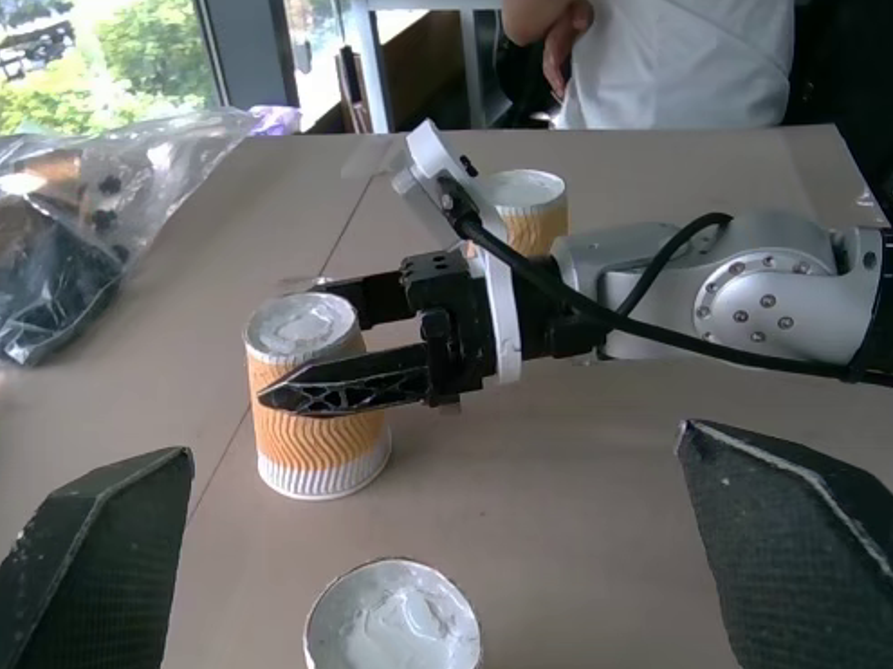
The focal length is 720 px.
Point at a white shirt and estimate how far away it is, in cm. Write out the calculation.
Location: (664, 58)
Opposite edges: (572, 59), (791, 59)
Span in pixels = 791 − 572 = 219 px
True span ≈ 28.8 cm
Distance = focal length × true span / span in pixels = 720 × 28.8 / 219 = 94.7 cm
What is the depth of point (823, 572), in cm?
6.9
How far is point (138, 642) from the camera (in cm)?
7.8
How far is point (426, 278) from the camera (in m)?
0.290
